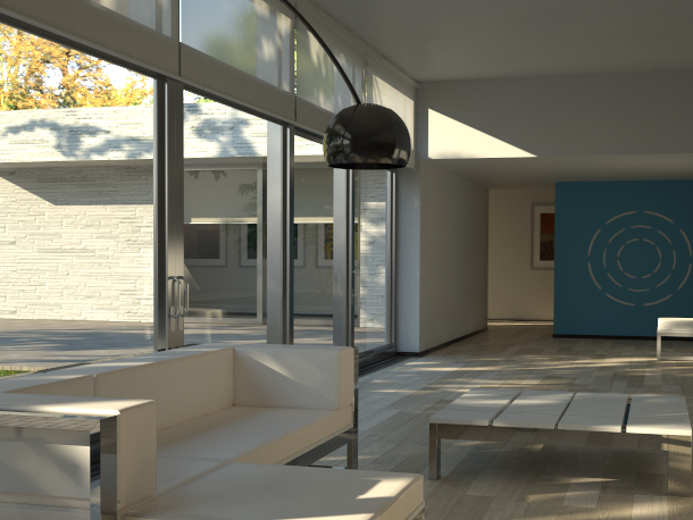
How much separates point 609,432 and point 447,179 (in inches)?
322

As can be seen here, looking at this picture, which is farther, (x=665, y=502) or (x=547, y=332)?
(x=547, y=332)

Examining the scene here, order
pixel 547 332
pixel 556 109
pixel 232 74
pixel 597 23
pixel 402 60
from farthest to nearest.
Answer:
pixel 547 332, pixel 556 109, pixel 402 60, pixel 597 23, pixel 232 74

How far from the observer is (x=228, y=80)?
6.36m

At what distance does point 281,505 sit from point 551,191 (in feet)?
51.5

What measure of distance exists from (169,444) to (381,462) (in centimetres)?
176

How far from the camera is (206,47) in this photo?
6049 mm

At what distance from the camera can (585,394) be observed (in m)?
5.74

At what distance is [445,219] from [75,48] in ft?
26.7

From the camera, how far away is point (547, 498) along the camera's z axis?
14.7 feet

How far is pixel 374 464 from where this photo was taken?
17.2ft

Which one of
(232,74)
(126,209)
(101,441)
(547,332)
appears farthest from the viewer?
(547,332)

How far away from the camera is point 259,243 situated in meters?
7.03

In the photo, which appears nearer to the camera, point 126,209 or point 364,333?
point 126,209

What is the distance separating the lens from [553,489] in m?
4.65

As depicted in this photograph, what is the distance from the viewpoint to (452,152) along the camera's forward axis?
11.1 metres

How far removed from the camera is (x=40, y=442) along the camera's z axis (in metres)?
2.82

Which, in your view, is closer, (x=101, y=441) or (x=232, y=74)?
(x=101, y=441)

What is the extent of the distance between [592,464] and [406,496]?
2479 millimetres

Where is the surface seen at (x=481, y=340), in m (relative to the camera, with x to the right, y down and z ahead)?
(1.84, 1.09, 13.68)

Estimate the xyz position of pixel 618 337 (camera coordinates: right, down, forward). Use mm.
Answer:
(3776, 1080, 13852)

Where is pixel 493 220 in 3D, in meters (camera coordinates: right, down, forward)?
(2.67, -0.71, 18.23)

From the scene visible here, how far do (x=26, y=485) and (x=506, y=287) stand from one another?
621 inches
